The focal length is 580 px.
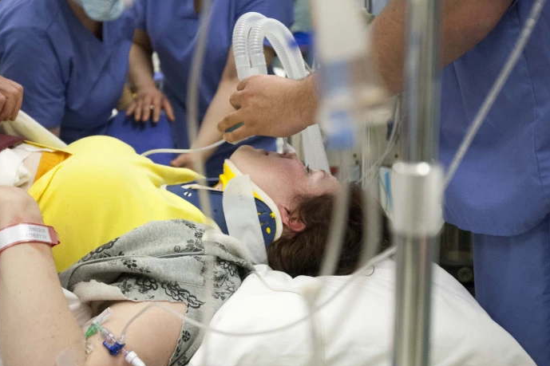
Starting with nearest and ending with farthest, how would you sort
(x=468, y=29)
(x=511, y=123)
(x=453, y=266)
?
(x=468, y=29)
(x=511, y=123)
(x=453, y=266)

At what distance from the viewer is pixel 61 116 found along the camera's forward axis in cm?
209

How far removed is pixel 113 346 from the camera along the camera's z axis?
105 centimetres

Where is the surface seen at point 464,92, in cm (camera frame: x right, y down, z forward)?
(35, -17, 107)

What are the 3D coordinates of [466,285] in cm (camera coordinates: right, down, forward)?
(72, 39, 220)

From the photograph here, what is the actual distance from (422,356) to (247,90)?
34.8 inches

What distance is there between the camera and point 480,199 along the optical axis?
42.0 inches

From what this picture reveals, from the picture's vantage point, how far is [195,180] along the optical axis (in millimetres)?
1772

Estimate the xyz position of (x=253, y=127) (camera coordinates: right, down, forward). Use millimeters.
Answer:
(-49, -128, 1331)

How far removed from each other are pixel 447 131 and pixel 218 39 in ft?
4.21

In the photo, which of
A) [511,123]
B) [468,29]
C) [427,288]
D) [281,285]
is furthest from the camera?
[281,285]

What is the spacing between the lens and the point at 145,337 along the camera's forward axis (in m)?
1.08

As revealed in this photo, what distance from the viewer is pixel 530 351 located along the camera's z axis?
44.7 inches

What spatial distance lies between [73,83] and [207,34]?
520mm

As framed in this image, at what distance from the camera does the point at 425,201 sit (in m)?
0.54

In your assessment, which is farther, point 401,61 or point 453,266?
point 453,266

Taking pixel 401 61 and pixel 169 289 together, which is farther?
pixel 169 289

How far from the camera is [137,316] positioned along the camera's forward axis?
108 cm

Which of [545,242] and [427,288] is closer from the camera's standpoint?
[427,288]

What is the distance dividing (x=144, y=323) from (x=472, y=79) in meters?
0.75

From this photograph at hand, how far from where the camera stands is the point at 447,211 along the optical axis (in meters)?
1.19

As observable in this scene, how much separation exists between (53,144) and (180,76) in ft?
2.71

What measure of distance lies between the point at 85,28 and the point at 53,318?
51.8 inches
